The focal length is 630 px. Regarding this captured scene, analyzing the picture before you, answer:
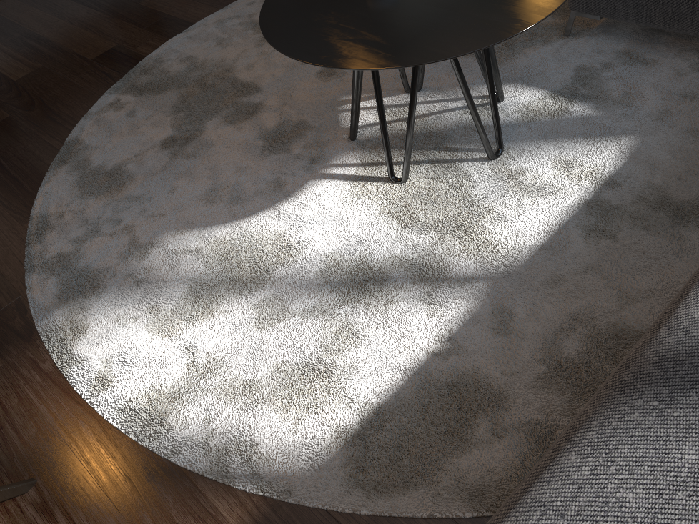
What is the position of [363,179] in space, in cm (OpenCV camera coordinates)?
(4, -25, 194)

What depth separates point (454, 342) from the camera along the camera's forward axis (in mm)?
1452

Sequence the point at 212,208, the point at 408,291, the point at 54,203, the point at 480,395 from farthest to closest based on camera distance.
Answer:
the point at 54,203, the point at 212,208, the point at 408,291, the point at 480,395

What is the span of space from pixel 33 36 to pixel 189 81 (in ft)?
4.08

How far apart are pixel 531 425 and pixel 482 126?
0.90 meters

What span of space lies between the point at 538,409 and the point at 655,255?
0.52 m

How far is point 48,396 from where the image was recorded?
1.60m

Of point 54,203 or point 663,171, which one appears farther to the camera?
point 54,203

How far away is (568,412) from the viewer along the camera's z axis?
1275mm

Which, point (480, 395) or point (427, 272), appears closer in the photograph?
point (480, 395)

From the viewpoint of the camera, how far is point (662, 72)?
2.02 metres

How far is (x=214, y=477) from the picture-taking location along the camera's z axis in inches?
52.4

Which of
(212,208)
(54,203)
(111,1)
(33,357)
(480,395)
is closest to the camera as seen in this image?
(480,395)

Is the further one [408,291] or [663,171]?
[663,171]

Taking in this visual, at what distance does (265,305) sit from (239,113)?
3.24 ft

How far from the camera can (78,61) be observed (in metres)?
3.00

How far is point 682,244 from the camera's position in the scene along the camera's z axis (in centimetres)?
152

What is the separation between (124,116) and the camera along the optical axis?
252 cm

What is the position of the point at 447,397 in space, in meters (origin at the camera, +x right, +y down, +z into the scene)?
(0.21, 0.30, 1.35)

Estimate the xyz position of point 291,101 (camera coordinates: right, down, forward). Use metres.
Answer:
(-0.21, -0.58, 2.35)

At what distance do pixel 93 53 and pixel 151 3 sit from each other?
0.47 metres

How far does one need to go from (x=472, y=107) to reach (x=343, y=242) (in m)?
0.51

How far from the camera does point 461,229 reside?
1.71m
